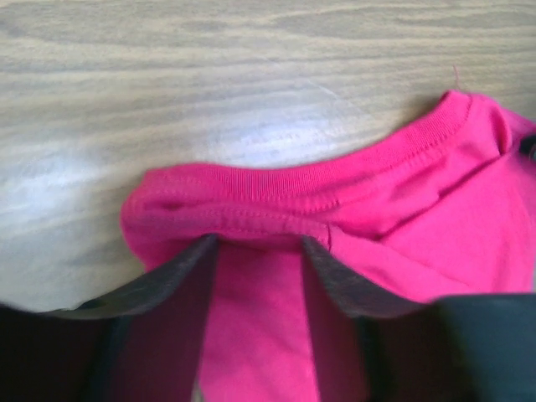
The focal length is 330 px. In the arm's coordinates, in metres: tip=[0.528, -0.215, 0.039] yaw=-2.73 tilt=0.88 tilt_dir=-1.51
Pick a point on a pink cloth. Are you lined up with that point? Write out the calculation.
Pink cloth: at (427, 211)
Going straight down, the gripper lands at: (254, 239)
Offset right in the picture ≈ 0.108 m
Offset up in the picture ≈ 0.008 m
Picture right, in the arm's axes = (cos(yaw), sin(yaw)) = (cos(-2.73), sin(-2.73)) = (-0.916, -0.400)
Picture up, in the arm's axes = (-sin(yaw), cos(yaw)) = (0.400, -0.916)
Move = offset right * picture right + offset up * picture up = 0.108 * (-0.916, -0.400) + 0.008 * (0.400, -0.916) = (-0.096, -0.051) m
Goal = tip + move = (0.528, -0.215) + (-0.096, -0.051) = (0.432, -0.266) m
Length of the move = sqrt((-0.096)^2 + (-0.051)^2) = 0.109 m
Lined up (within 0.02 m)? 0.109 >= 0.02, so no
